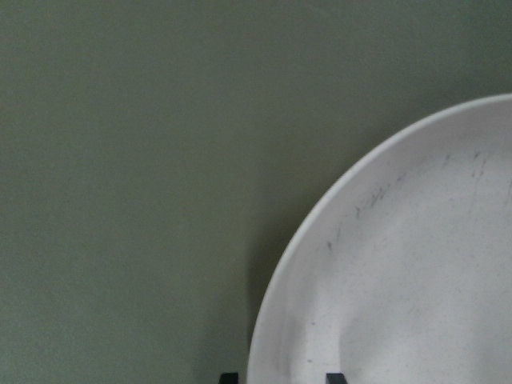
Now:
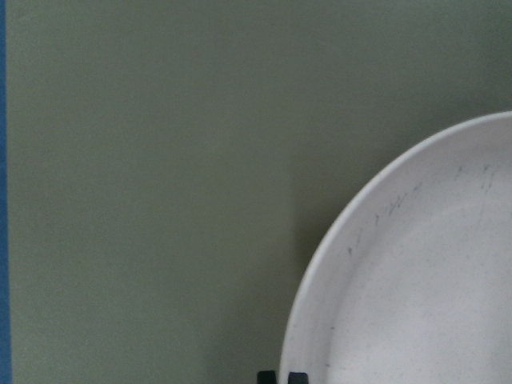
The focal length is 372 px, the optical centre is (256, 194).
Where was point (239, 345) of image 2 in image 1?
[211, 347]
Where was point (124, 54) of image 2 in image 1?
[74, 27]
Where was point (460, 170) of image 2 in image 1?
[448, 158]
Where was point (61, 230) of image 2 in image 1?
[8, 227]
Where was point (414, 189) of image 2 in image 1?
[399, 178]
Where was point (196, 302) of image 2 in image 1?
[163, 303]
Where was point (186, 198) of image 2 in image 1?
[149, 189]
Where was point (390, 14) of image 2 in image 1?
out of view
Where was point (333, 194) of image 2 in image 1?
[311, 184]
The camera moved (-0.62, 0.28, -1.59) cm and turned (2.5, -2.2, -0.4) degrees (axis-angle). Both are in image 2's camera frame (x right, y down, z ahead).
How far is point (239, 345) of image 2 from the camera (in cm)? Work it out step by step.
In image 1: (211, 347)
Lens distortion: small
With the camera's turn undone = (211, 347) rotated by (-2.5, 2.2, 0.4) degrees = (224, 365)
Parallax in y = 365 - 345 = 20 px
Pixels from centre = 365 - 194 = 171 px
Depth = (focal length × move down - pixels from centre × move ahead) / parallax = (372 × 0.28 - 171 × (-1.59)) / 20 = (104.16 - (-271.89)) / 20 = 376.05 / 20 = 18.8 cm
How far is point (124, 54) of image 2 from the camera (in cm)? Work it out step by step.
In image 1: (74, 27)
Lens distortion: small
With the camera's turn undone = (74, 27) rotated by (-2.5, 2.2, 0.4) degrees = (96, 48)
Parallax in x = 96 - 124 = -28 px
Pixels from centre = 96 - 256 = -160 px
Depth = (focal length × move right - pixels from centre × move ahead) / parallax = (372 × (-0.62) - (-160) × (-1.59)) / (-28) = (-230.64 - 254.4) / (-28) = -485.04 / (-28) = 17.3 cm
